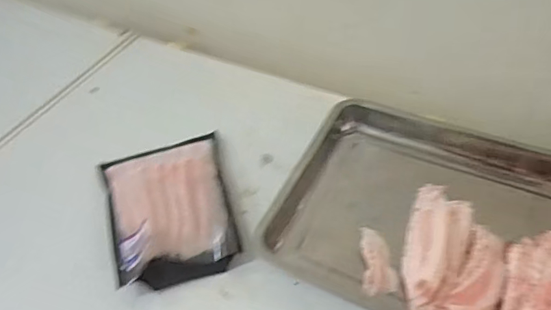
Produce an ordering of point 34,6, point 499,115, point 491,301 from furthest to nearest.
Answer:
point 34,6 > point 499,115 > point 491,301

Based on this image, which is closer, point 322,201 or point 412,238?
point 412,238

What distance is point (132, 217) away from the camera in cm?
66.6

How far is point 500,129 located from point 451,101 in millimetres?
92

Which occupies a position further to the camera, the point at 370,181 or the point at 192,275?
the point at 370,181

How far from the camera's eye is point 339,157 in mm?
764

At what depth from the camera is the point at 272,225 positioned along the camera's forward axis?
0.626m

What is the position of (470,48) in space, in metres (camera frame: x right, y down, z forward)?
(0.323, -0.176, 0.797)

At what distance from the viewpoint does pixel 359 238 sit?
2.147ft

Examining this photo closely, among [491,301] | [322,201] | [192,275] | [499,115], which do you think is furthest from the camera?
[499,115]

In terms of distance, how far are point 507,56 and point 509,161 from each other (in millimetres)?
170

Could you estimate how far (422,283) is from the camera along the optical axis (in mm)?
585

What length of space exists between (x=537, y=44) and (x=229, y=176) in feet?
1.692

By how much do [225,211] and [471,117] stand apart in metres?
0.454

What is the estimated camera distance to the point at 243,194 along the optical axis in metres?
0.722

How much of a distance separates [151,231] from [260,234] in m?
0.152

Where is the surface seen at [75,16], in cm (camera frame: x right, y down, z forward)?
(-62.8, -43.4, 150.8)

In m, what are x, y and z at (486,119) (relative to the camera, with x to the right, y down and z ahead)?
(0.359, -0.060, 0.814)

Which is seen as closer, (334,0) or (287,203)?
(287,203)

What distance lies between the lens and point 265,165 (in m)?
0.768

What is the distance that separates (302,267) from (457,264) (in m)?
0.195

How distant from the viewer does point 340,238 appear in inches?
25.95

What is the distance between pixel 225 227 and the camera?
0.687 metres
